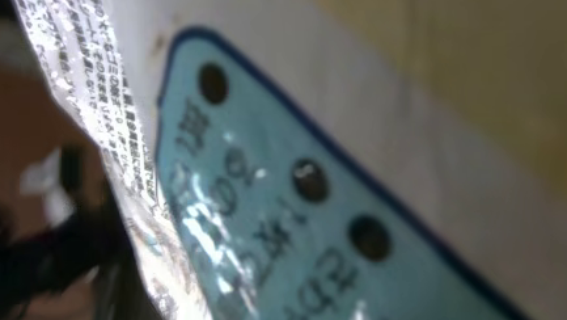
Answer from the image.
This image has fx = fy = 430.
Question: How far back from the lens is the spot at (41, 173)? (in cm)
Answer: Around 43.3cm.

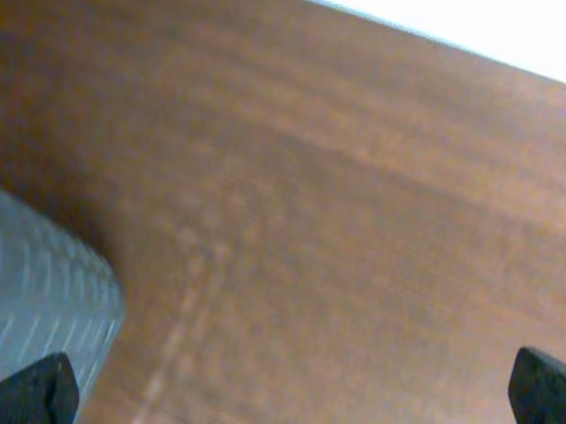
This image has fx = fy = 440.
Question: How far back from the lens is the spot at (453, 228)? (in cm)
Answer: Around 38.6cm.

